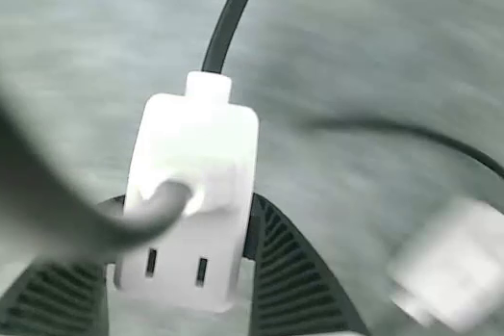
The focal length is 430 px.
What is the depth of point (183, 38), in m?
0.188
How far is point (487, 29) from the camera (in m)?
0.187
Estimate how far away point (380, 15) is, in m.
0.187
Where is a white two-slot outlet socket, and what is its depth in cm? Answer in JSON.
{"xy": [197, 149], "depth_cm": 11.0}
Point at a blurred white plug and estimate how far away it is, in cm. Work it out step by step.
Location: (445, 277)
Endpoints: (446, 204), (446, 325)
Span in pixels = 325 − 204 = 121 px
True span ≈ 5.2 cm
Distance = focal length × true span / span in pixels = 430 × 5.2 / 121 = 18.5 cm
